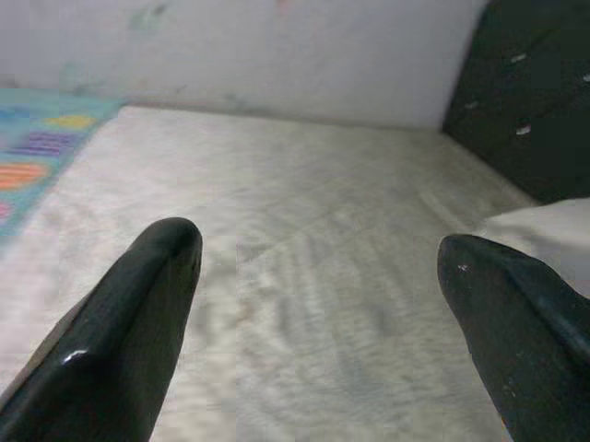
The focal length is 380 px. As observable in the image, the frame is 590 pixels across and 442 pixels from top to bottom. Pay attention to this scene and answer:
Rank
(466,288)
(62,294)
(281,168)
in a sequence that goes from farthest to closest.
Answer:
(281,168) → (62,294) → (466,288)

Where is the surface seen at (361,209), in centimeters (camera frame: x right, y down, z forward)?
(15.4, -2.6, 92.3)

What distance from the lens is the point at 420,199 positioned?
101.8 cm

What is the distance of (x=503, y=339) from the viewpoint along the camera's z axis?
7.5 cm

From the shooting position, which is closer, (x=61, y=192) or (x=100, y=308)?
(x=100, y=308)

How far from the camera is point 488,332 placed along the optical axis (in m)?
0.080

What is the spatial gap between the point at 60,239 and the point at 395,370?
2.037ft

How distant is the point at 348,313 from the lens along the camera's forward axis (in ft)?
2.038

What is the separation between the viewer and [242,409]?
1.505 ft

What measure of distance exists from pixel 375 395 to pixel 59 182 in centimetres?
80.1

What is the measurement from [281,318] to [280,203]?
0.365m

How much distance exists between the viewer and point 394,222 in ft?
2.930

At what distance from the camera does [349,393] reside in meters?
0.496

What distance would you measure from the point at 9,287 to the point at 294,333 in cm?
44.5

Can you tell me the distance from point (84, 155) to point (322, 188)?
62.8cm

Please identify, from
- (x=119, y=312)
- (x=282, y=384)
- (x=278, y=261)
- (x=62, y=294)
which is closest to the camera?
(x=119, y=312)

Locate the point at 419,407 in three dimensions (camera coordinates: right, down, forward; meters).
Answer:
(0.160, 0.249, 0.494)

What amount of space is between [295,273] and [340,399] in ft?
0.826

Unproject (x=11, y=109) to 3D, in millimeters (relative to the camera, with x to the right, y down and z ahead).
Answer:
(-870, -336, 1126)

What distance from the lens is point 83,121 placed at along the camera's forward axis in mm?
1137

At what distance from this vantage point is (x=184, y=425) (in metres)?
0.433

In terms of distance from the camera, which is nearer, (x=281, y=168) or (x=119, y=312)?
(x=119, y=312)

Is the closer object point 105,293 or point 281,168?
point 105,293
